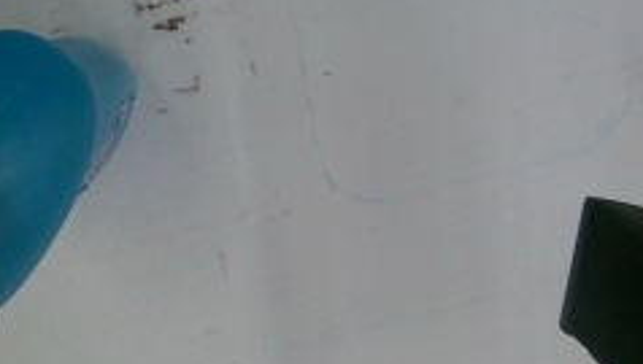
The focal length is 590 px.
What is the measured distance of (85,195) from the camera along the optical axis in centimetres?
29.2

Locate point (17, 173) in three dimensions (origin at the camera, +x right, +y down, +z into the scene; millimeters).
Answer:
(-71, -2, 127)

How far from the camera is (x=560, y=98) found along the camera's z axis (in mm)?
344

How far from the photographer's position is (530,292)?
1.198 feet

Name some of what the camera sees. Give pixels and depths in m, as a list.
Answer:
- bottle (6, 136): 0.126 m

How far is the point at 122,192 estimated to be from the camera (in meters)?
0.296

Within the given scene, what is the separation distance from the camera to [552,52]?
338mm

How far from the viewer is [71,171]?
14.2 centimetres

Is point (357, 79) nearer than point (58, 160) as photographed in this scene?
No

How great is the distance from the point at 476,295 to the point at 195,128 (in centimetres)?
18.8

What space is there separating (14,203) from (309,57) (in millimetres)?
205

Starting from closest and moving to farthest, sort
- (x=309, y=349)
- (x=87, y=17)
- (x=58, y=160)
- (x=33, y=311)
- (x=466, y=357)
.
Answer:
1. (x=58, y=160)
2. (x=87, y=17)
3. (x=33, y=311)
4. (x=309, y=349)
5. (x=466, y=357)

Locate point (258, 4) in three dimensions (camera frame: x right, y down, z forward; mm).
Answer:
(-33, -90, 295)

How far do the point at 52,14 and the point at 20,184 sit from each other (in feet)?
0.579

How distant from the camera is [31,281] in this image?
0.293 metres

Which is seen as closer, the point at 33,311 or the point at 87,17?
the point at 87,17

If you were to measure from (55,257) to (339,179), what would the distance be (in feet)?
0.518

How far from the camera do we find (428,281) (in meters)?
0.349
